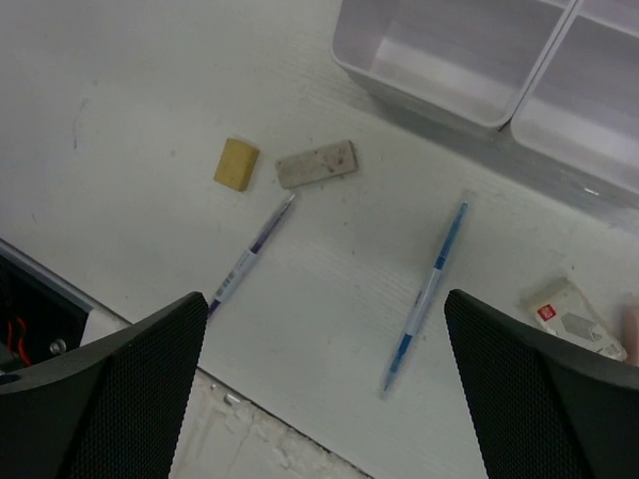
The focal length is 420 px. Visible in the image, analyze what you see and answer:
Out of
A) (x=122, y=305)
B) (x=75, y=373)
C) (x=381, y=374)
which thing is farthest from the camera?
(x=122, y=305)

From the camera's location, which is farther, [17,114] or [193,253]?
[17,114]

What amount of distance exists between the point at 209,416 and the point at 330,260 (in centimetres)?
16.3

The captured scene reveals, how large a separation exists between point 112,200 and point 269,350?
0.18 m

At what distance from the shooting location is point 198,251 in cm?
32.7

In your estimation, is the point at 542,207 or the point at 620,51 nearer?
the point at 620,51

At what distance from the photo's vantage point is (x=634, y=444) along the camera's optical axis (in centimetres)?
5.7

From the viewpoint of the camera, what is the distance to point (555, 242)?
0.25 metres

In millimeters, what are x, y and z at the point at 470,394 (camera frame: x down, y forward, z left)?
(46, 122, -45)

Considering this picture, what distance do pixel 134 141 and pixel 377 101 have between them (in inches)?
7.62

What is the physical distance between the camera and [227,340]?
0.33 meters

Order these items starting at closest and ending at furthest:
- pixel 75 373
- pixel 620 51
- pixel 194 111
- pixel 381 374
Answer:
1. pixel 75 373
2. pixel 620 51
3. pixel 381 374
4. pixel 194 111

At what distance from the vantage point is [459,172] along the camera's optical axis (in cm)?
26.2

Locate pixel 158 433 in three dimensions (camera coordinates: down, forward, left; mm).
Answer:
(50, 107, 41)

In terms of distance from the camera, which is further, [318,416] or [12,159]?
[12,159]

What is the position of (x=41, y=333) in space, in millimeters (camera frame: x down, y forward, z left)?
(82, 367, 243)

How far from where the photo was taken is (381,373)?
292 millimetres

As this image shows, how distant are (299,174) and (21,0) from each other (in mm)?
288

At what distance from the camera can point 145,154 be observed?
1.089 feet

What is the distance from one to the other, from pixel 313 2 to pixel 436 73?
0.10m

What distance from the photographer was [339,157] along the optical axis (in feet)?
0.90

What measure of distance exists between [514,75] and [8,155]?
0.41 metres

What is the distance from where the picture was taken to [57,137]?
357 millimetres
